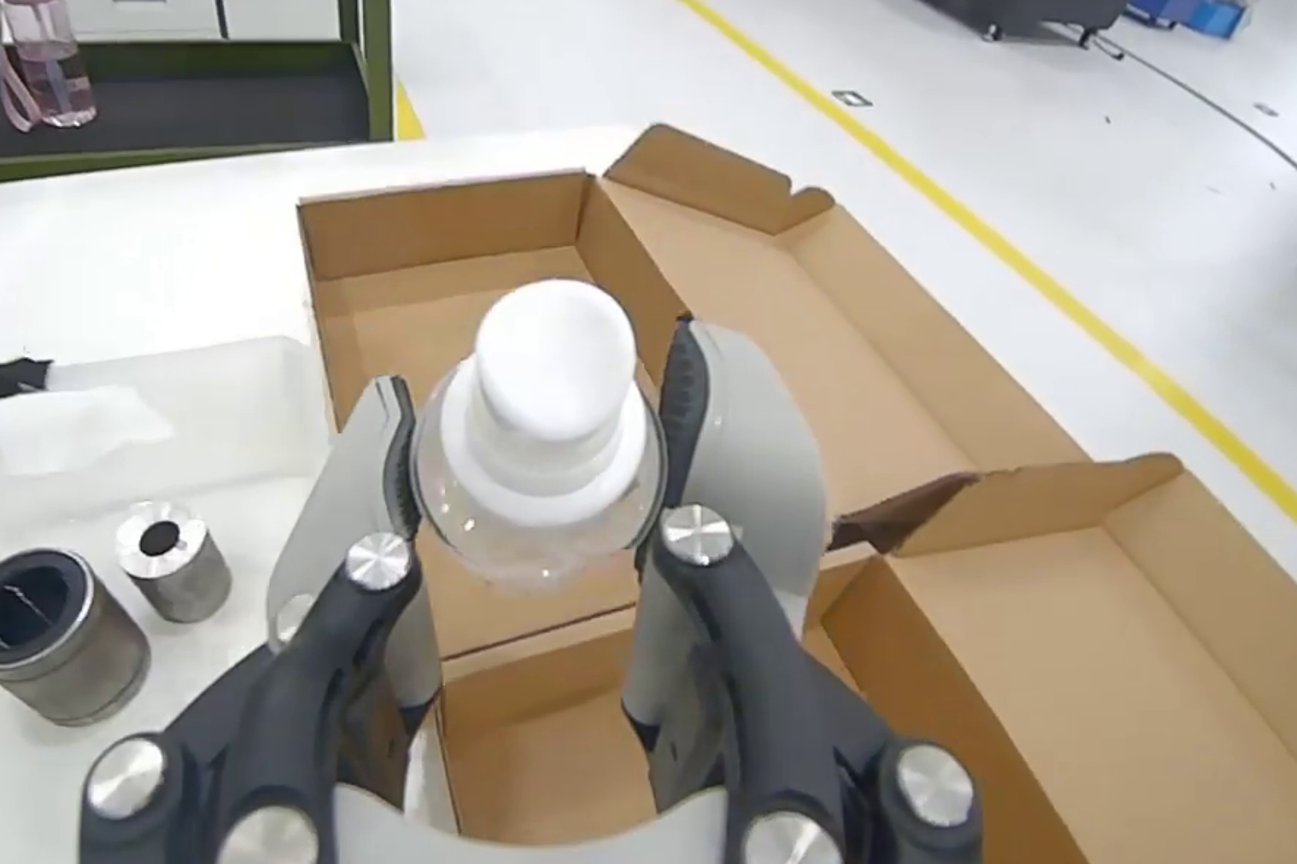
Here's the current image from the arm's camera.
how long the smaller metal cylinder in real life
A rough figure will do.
6 centimeters.
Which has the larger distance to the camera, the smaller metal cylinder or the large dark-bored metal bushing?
The smaller metal cylinder.
